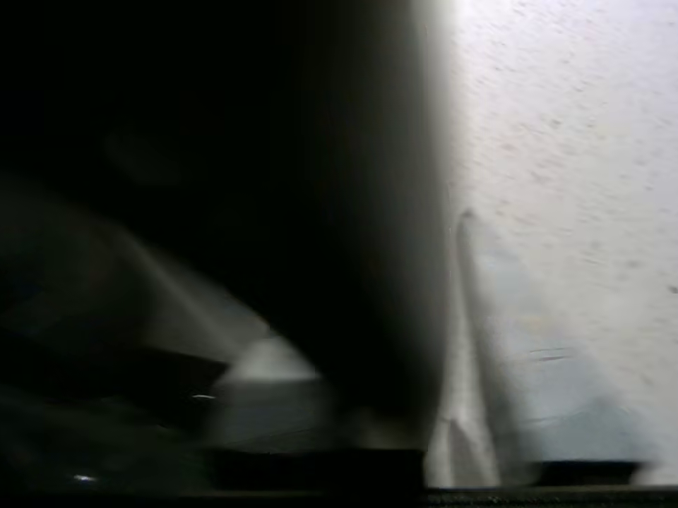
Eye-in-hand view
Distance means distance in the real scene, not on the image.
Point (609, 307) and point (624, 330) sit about 11 millimeters from each other.
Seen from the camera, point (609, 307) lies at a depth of 187 millimeters.
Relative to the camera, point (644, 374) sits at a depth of 174 millimeters.
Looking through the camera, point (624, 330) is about 182 millimeters away.
